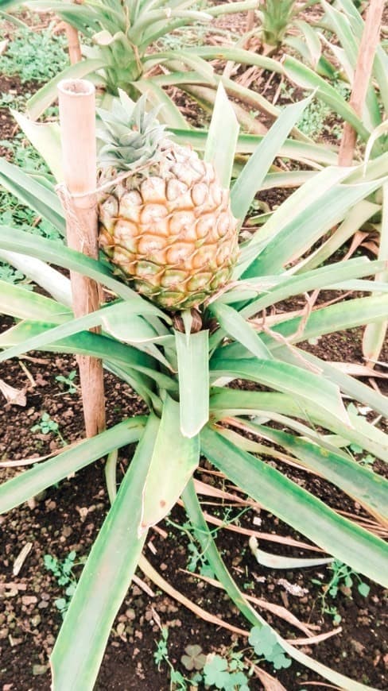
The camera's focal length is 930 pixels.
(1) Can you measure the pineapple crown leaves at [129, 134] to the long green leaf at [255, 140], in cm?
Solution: 66.6 cm.
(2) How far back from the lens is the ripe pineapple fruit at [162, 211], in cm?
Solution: 102.3 cm.
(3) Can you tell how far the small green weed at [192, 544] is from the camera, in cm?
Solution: 127.6 cm.
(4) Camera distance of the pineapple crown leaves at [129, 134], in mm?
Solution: 999 mm.
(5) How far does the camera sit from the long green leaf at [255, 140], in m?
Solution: 1.627 m.
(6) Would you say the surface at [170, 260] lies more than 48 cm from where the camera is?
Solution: Yes.
